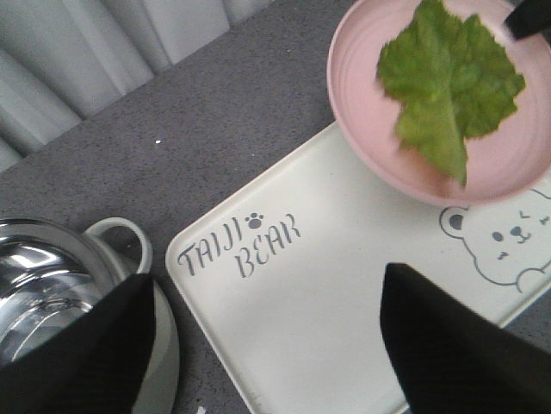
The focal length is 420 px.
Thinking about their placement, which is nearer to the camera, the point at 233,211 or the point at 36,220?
the point at 36,220

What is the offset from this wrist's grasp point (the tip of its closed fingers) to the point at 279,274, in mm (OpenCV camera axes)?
(14, 60, 324)

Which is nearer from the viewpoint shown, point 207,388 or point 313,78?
point 207,388

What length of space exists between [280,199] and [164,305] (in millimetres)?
167

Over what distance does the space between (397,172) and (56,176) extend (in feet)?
1.445

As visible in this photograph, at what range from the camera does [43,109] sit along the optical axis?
55.8 cm

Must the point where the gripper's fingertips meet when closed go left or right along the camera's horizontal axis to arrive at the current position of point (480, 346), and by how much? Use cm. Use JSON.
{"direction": "right", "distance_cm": 3.8}

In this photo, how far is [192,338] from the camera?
43.6 centimetres

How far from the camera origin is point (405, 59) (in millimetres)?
365

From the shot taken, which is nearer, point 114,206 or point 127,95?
point 114,206

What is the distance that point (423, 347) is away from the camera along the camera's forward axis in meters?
0.096

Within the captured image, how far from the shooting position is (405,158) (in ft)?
1.171

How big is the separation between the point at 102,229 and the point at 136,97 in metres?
0.288

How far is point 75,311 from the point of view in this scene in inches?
16.96

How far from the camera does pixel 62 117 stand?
583 millimetres

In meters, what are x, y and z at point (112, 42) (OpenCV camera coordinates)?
(-0.191, -0.181, 0.535)

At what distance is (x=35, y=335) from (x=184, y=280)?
151 mm

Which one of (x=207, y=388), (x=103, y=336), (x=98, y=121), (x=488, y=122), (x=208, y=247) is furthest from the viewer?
(x=98, y=121)

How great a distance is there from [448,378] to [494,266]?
0.374m

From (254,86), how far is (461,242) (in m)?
0.319

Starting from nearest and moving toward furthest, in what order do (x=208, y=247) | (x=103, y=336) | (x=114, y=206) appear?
(x=103, y=336) → (x=208, y=247) → (x=114, y=206)

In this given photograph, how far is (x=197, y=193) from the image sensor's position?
511 mm

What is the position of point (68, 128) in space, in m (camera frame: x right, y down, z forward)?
(-0.274, -0.084, 0.597)

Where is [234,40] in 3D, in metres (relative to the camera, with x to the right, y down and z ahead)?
(-0.045, -0.214, 0.621)

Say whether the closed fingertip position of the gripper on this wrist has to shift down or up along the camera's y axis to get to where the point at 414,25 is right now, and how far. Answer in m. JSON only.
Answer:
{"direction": "up", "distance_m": 0.169}

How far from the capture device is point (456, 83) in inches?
13.97

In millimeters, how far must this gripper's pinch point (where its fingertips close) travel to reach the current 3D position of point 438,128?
273
